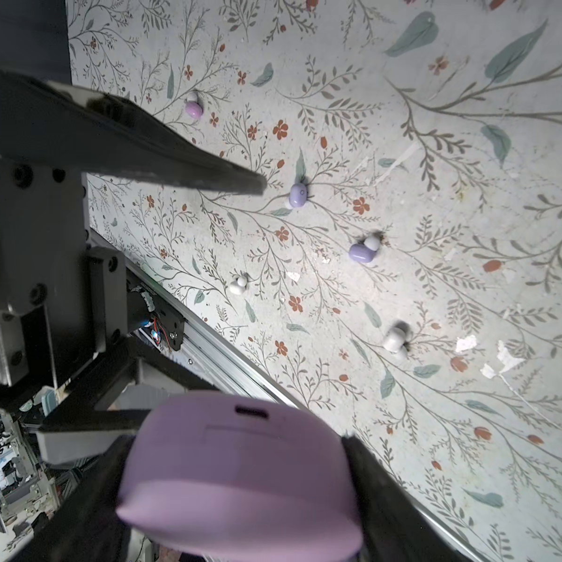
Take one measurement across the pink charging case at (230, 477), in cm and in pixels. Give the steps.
Actual size ~ 5.4 cm
Endpoints: (127, 458), (356, 501)
Size in the image = sqrt((356 - 127)**2 + (501 - 458)**2) = 233 px
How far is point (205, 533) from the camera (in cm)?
7.2
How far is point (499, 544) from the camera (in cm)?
27.1
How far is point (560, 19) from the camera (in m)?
0.173
